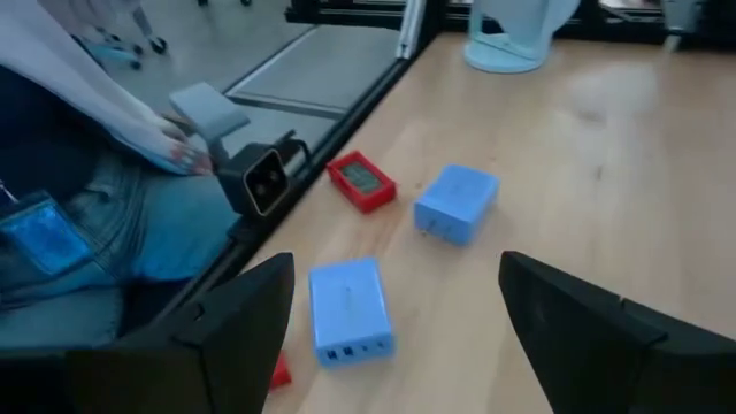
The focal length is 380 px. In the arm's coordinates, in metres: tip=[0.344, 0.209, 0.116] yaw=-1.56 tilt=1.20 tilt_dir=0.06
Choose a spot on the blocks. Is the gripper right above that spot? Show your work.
Blocks: pixel (349, 308)
Going straight down, the gripper lands: below the picture
Gap right in the picture ~ -0.033 m
Gap up in the picture ~ 0.054 m
Picture right, in the arm's axes = (cos(yaw), sin(yaw)) = (cos(-1.56), sin(-1.56)) = (0.011, -1.000)
Picture up, in the arm's axes = (-sin(yaw), cos(yaw)) = (1.000, 0.011)
Move = gap right * picture right + gap up * picture up = -0.033 * (0.011, -1.000) + 0.054 * (1.000, 0.011) = (0.054, 0.034) m
Goal = tip + move = (0.344, 0.209) + (0.054, 0.034) = (0.398, 0.243) m
Length of the move = sqrt(0.054**2 + 0.034**2) = 0.064 m
Lined up (within 0.02 m)? 0.064 >= 0.02, so no
